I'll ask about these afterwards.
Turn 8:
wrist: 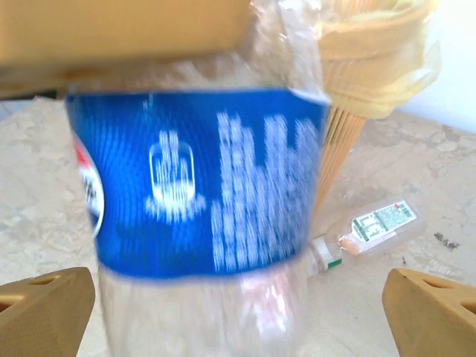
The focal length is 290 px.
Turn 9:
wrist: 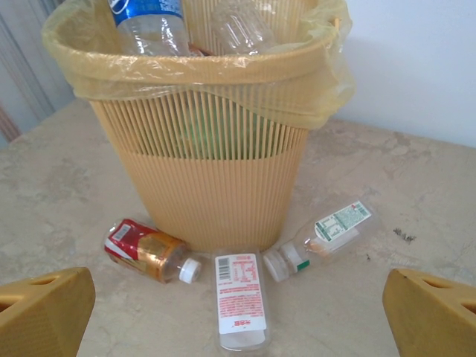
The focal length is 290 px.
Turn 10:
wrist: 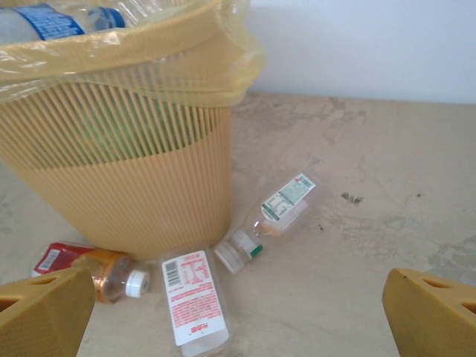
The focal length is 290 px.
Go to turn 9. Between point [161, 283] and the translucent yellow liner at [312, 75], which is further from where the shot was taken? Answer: Point [161, 283].
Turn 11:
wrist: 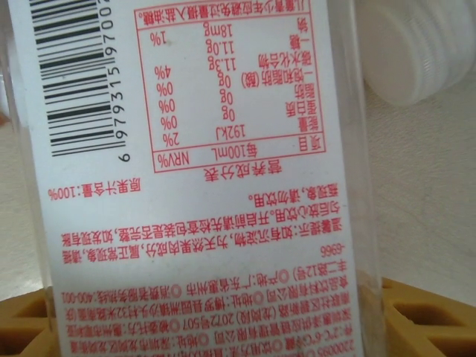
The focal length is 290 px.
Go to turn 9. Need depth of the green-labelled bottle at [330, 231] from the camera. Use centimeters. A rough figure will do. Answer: Roughly 38 centimetres.
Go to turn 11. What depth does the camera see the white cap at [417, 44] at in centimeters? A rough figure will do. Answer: Roughly 9 centimetres.
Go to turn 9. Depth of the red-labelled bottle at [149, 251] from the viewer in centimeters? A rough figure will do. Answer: Roughly 37 centimetres.
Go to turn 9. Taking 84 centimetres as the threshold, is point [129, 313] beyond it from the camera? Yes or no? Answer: No.
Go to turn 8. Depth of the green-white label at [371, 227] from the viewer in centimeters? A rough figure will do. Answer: Roughly 35 centimetres.
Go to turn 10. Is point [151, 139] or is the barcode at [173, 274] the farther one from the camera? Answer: The barcode at [173, 274].
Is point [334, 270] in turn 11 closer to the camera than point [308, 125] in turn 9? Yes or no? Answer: Yes.
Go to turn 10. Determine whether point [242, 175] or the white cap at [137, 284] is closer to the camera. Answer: The white cap at [137, 284].
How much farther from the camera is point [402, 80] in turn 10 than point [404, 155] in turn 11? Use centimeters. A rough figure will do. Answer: 45 centimetres.
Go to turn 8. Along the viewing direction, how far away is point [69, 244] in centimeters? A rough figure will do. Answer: Roughly 40 centimetres.
